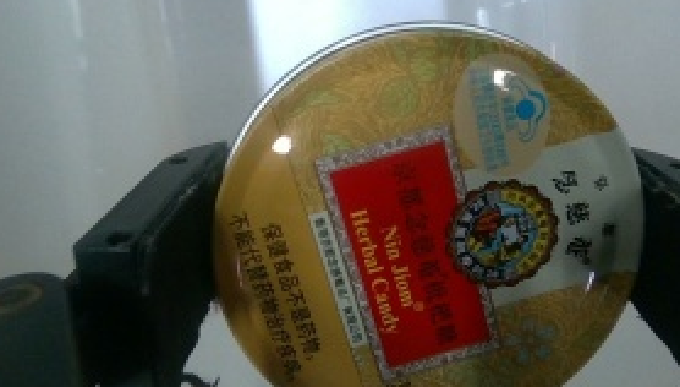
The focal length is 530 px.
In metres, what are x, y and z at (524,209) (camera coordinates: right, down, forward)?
(0.027, 0.002, 0.076)

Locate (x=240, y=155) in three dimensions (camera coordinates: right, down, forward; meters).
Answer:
(-0.014, -0.006, 0.076)

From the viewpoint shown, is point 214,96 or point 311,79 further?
point 214,96

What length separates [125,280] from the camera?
0.067m

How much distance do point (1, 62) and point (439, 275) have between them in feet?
0.673

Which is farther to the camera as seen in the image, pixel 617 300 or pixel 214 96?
pixel 214 96

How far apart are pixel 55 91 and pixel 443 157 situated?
0.629 ft

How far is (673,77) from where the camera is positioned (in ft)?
0.719

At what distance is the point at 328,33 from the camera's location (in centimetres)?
21.0

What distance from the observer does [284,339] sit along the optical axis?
82 millimetres

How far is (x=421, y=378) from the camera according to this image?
0.274ft

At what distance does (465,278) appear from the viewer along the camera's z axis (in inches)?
3.11

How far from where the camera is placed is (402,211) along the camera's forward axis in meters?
0.076

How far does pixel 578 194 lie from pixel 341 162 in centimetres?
3.5

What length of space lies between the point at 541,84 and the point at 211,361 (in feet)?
0.711

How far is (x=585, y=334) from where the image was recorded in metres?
0.082

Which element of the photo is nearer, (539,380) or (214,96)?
(539,380)

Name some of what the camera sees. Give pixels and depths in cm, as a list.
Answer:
- round candy tin (431, 229): 7.7 cm
